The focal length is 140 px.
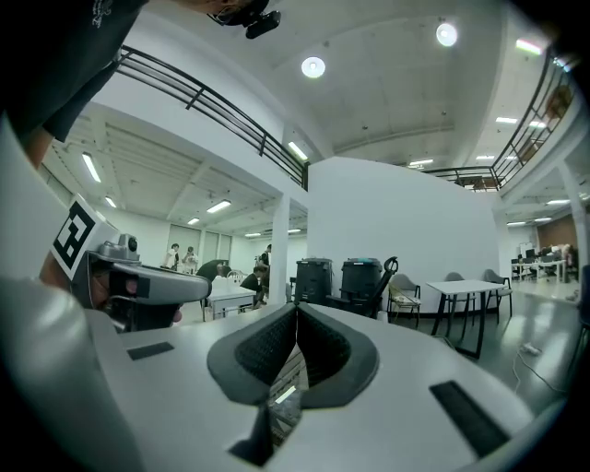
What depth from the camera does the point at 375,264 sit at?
1.748m

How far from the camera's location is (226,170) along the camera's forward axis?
193.3 cm

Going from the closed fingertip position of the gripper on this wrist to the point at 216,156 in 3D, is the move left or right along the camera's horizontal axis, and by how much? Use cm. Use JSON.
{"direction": "left", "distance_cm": 109.2}

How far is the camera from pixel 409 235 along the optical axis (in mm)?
2052

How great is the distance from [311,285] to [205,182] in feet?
9.655

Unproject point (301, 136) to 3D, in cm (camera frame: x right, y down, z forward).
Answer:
(18.5, -314.4, 390.9)

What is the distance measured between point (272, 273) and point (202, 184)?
243.2 centimetres

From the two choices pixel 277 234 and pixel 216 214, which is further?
pixel 216 214

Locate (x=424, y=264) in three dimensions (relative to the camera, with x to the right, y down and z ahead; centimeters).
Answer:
(216.7, 48.6, 183.8)

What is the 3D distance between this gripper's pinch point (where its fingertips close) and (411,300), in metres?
2.072

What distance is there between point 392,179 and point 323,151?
10.443 feet

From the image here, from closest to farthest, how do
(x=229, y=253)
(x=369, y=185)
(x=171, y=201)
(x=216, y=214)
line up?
(x=369, y=185), (x=171, y=201), (x=216, y=214), (x=229, y=253)

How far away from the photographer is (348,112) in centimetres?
382.1

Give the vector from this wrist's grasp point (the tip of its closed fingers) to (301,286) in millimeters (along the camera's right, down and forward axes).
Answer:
(103, 792, 2126)

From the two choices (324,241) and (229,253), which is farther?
(229,253)

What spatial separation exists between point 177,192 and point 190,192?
36.9 cm

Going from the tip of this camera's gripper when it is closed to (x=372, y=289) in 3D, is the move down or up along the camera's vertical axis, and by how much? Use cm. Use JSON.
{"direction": "down", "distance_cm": 68.6}

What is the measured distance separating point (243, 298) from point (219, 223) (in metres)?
4.186

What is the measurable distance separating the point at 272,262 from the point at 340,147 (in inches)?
237.13

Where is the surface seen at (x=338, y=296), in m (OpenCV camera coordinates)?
(0.819, 1.173, 2.492)

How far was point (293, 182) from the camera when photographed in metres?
2.906

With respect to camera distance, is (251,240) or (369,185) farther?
(251,240)

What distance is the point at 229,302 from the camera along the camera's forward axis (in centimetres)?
164.5

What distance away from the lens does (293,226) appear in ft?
16.675

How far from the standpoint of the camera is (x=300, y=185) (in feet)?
11.699

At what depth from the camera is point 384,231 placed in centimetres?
230.2

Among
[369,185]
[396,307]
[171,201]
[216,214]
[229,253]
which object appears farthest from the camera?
[229,253]
